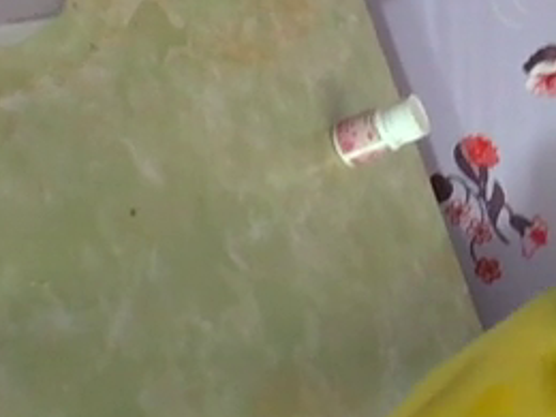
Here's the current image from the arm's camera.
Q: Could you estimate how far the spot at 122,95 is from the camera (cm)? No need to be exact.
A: about 35 centimetres
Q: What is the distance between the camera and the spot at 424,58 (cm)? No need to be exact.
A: about 70 centimetres
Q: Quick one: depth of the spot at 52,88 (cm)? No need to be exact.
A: about 31 centimetres
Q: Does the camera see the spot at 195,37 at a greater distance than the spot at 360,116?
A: no
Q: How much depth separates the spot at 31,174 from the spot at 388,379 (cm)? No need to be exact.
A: about 19 centimetres
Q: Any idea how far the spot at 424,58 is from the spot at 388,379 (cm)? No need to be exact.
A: about 31 centimetres
